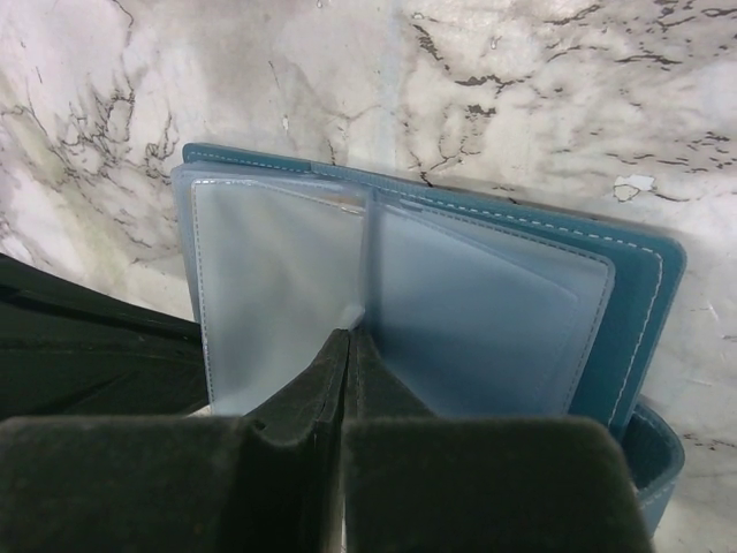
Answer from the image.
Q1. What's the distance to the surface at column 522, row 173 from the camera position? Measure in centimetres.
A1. Roughly 10.8 centimetres.

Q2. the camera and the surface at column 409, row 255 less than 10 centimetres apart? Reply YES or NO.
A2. NO.

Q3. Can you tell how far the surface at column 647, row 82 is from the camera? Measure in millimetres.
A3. Roughly 88 millimetres.

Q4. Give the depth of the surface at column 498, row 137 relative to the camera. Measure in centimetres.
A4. Roughly 10.8 centimetres.

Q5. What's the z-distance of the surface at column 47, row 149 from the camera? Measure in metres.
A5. Roughly 0.238 metres.

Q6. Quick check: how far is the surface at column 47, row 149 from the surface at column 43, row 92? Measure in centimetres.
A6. Roughly 3.2 centimetres.

